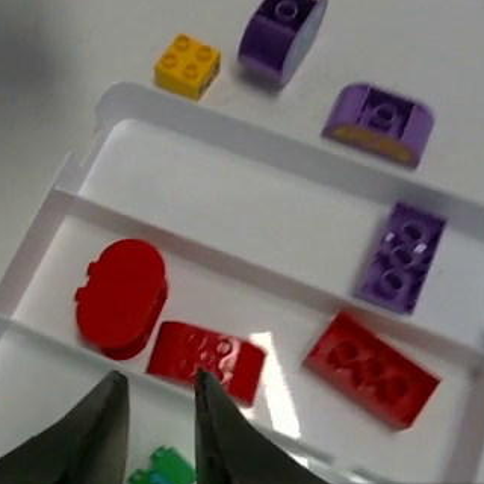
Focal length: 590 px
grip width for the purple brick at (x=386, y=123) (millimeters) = 39
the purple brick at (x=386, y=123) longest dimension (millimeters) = 60
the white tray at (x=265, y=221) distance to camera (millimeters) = 362
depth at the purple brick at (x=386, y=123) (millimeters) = 358
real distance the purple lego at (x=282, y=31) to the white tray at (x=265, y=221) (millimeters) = 114
